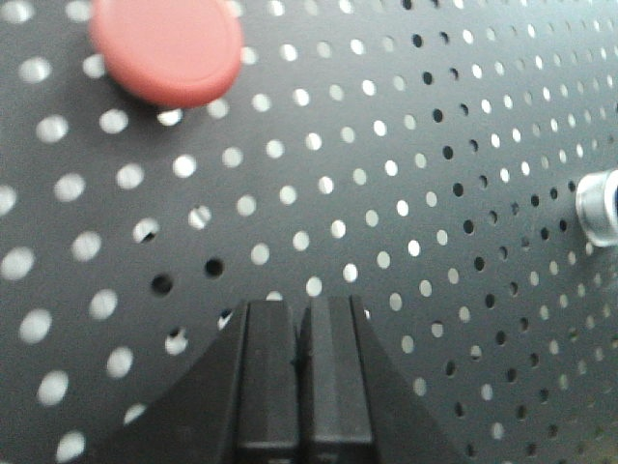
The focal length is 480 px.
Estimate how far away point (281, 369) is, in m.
0.087
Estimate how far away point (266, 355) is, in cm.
9.0
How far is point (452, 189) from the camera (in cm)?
19.9
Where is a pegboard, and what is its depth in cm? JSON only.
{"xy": [393, 155], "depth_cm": 18.4}
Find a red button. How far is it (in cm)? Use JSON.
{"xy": [170, 50], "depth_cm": 12.2}
